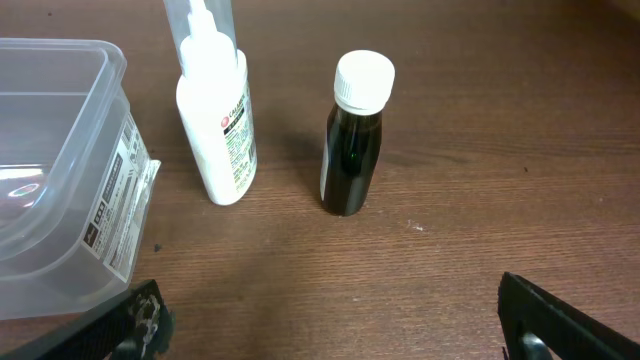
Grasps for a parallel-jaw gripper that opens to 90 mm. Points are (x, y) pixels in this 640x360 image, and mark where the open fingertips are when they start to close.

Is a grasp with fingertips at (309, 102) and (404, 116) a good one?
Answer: Yes

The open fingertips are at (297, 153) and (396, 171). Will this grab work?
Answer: No

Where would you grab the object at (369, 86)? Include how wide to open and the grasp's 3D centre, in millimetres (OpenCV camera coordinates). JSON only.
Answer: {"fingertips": [[312, 109], [400, 126]], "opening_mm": 51, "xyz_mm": [22, -35, 185]}

